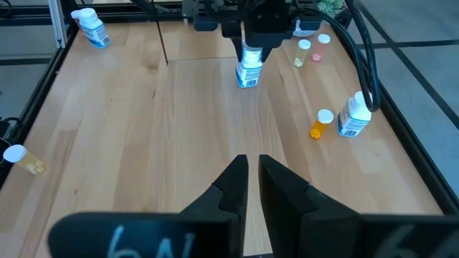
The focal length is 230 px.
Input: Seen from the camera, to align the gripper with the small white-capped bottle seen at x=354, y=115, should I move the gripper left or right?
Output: Right
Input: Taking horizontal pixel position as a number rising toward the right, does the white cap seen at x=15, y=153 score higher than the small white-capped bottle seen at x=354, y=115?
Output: No
